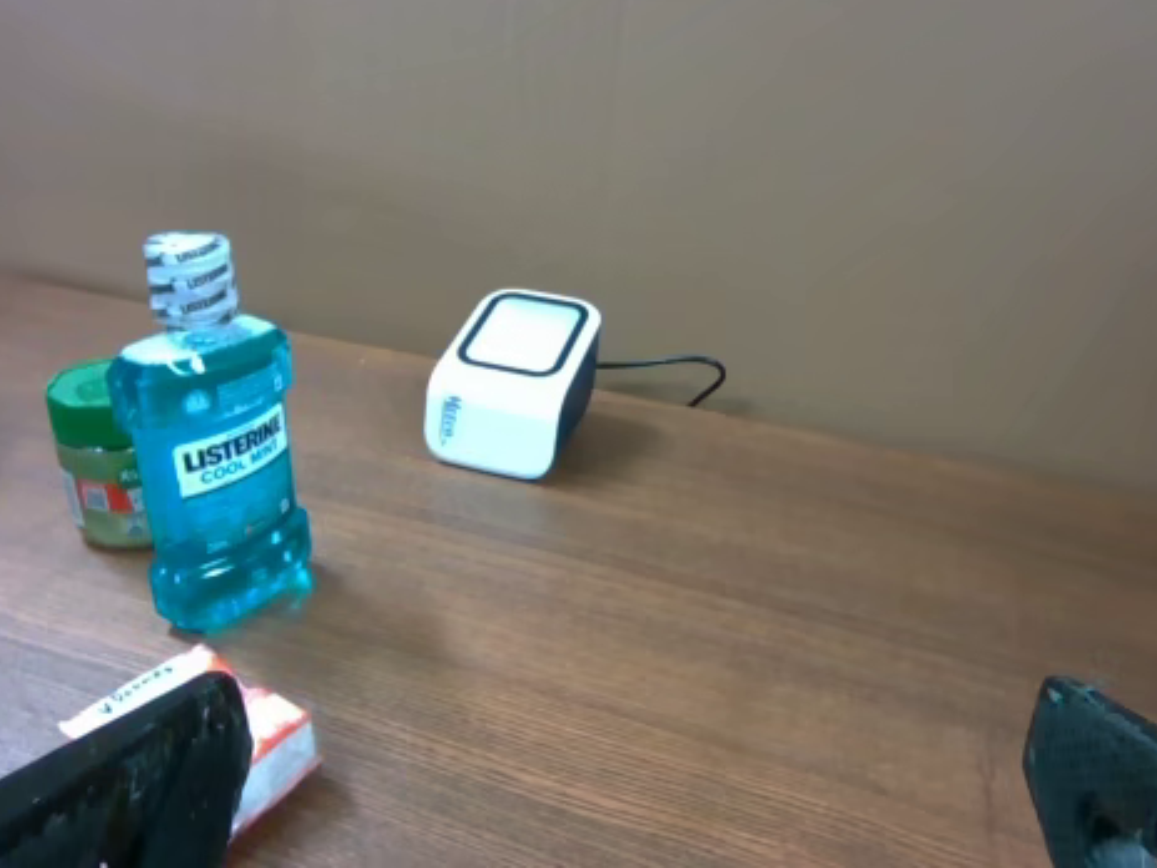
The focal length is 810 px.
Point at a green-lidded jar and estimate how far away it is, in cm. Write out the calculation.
Location: (93, 445)
Opposite edges: (75, 364), (117, 547)
Size in pixels = sqrt((117 - 75)^2 + (547 - 364)^2) = 188 px
True size ≈ 9.5 cm
Depth = focal length * true size / size in pixels = 810 * 9.5 / 188 = 40.9 cm
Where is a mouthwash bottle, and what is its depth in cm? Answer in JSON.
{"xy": [200, 380], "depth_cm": 32.4}
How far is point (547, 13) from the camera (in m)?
0.586
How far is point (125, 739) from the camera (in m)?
0.074
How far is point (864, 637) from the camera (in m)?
0.410
